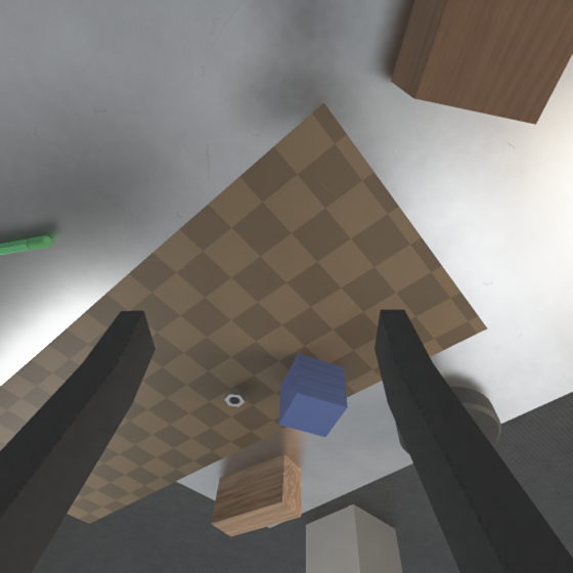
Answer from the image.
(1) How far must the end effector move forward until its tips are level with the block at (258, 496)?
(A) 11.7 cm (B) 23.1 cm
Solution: (A)
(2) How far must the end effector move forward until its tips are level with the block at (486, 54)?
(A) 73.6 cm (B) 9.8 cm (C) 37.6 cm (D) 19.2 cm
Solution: (B)
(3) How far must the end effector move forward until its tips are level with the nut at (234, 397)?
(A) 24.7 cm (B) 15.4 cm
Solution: (B)
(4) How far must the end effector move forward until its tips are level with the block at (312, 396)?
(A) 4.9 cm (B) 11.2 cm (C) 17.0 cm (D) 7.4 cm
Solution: (B)
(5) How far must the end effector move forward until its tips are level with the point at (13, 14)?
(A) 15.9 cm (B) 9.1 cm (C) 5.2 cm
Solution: (A)
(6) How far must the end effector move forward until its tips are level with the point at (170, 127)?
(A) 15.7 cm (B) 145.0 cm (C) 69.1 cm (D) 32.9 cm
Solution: (A)
